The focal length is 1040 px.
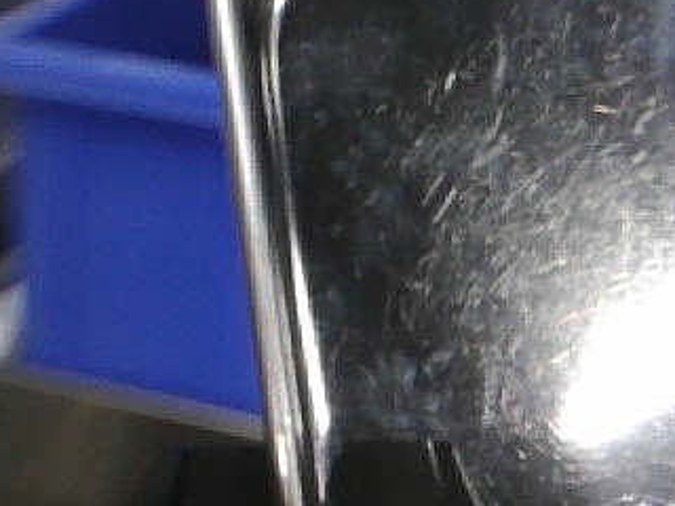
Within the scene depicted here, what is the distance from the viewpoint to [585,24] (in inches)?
6.40

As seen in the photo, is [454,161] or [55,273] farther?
[55,273]

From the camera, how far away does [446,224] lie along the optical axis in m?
0.152

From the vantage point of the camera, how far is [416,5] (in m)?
0.157

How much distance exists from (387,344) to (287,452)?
0.144 feet

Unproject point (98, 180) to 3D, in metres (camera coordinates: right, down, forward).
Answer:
(-0.104, -0.032, 0.448)

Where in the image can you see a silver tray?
(631, 281)

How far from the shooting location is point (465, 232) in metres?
0.153

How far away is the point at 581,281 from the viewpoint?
0.155 m

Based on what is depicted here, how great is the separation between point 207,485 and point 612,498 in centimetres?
7.3

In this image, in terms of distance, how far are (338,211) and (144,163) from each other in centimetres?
30.1

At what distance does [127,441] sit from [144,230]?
10.5cm

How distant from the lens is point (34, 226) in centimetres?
46.3

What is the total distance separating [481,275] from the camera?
15.2 centimetres

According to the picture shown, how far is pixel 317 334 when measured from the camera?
14.5 cm

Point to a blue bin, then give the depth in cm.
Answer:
(114, 216), 45.3 cm

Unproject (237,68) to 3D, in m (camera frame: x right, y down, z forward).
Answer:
(-0.012, -0.023, 0.128)

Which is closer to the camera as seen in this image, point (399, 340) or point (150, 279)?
point (399, 340)

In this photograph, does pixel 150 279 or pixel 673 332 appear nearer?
pixel 673 332
